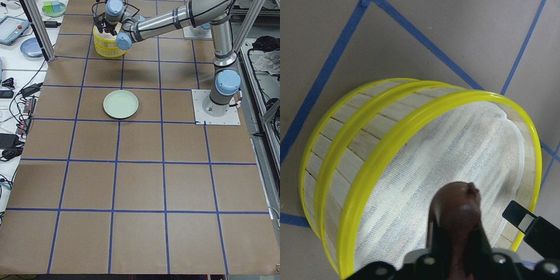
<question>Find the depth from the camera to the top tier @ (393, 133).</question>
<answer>18.1 cm from the camera.</answer>
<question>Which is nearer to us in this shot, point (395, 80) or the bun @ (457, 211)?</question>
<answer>Closer: the bun @ (457, 211)</answer>
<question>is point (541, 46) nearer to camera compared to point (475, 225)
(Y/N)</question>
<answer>N</answer>
